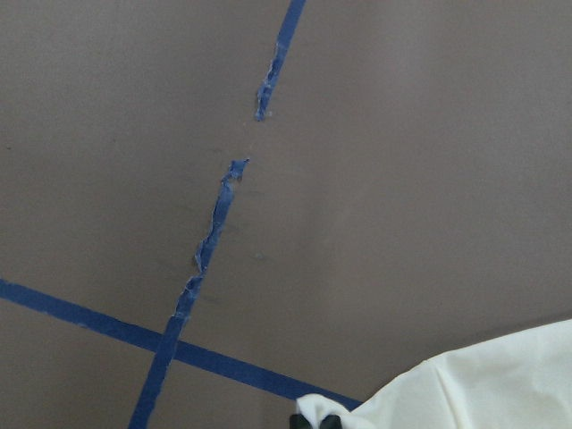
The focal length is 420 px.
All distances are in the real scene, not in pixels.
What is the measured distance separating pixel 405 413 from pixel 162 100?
233 millimetres

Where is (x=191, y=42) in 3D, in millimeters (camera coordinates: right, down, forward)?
(-65, -119, 284)

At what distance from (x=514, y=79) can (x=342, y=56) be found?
11.1cm

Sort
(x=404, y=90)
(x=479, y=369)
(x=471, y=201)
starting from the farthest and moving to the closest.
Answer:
(x=404, y=90), (x=471, y=201), (x=479, y=369)

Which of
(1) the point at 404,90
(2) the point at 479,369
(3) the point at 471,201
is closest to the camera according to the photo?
(2) the point at 479,369

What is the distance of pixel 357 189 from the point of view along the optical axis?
0.248 m

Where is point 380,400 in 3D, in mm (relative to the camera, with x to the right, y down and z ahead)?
(48, 94, 212)

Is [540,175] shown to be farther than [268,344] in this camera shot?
Yes

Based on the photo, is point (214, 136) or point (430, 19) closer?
point (214, 136)

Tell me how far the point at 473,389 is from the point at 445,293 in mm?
49

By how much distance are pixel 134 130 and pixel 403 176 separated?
0.171 metres

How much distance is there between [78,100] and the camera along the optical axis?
0.273 meters

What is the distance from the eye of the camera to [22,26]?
0.963 ft

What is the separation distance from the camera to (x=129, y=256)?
240 millimetres

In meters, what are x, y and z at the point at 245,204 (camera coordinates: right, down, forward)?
(-0.025, -0.008, 0.248)

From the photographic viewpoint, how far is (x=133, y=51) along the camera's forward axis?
0.284 metres

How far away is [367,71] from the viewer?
272mm

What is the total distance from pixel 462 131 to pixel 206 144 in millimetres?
160

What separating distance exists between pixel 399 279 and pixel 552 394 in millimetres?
93

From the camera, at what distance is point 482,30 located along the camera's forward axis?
279mm

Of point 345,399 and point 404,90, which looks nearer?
point 345,399

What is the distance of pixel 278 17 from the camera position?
288mm

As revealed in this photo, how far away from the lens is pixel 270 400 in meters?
0.214
